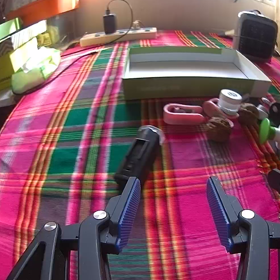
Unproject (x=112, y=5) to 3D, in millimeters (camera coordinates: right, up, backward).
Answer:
(-143, 541, -553)

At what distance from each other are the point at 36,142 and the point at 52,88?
147 millimetres

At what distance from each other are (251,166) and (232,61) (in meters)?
0.28

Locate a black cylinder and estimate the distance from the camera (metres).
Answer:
(140,155), 0.156 metres

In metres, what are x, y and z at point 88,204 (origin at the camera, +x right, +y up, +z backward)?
(-0.050, -0.059, -0.150)

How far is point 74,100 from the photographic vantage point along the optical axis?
10.58 inches

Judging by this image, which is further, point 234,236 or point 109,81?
point 109,81

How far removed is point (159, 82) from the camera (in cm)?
22.6

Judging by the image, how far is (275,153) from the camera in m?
0.16

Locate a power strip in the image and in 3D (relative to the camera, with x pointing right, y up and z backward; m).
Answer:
(118, 35), at (-0.079, 0.320, -0.475)

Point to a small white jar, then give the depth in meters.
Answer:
(229, 101), 0.177 meters

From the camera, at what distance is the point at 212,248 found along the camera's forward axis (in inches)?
4.35

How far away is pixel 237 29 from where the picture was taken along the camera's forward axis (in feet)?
1.05

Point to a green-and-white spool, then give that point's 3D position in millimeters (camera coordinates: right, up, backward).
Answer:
[274,132], at (151, 8, -155)

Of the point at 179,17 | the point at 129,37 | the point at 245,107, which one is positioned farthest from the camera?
the point at 179,17

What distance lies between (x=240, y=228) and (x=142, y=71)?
11.96 inches

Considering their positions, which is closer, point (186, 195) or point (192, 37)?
point (186, 195)

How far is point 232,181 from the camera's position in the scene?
0.488 ft

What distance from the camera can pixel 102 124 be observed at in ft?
0.73

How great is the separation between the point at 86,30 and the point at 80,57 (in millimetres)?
355

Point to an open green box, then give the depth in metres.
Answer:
(189, 77), 0.219 metres

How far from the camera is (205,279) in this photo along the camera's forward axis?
9.4 cm

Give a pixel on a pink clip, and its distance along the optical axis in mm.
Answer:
(182, 113), 196 mm
